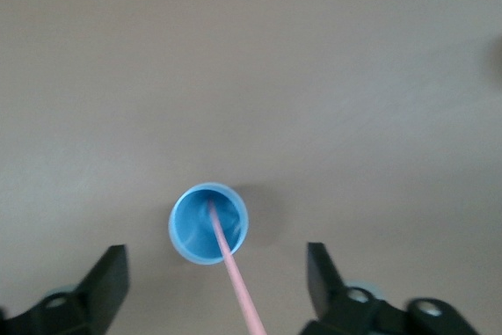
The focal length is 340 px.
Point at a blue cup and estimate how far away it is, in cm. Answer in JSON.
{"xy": [190, 226], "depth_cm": 38.8}
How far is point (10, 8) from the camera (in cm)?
49.1
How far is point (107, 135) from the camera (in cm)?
46.3
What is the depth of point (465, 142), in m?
0.445
